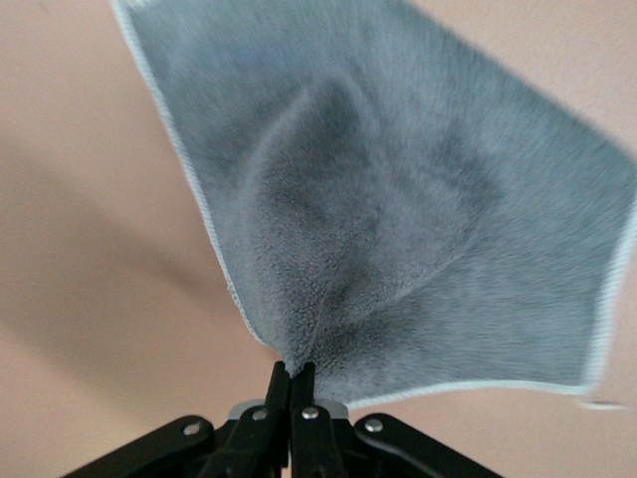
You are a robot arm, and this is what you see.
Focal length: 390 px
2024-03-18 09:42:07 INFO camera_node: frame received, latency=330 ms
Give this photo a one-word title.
Towel
Does the towel located at [398, 218] lie beyond 8 centimeters of the camera? Return a boolean.
True
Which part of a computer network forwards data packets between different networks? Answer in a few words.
A router
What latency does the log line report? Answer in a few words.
330 ms
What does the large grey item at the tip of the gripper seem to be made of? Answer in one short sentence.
It seems to be made of soft, fuzzy fabric.
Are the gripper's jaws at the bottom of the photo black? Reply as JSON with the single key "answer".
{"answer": "yes"}
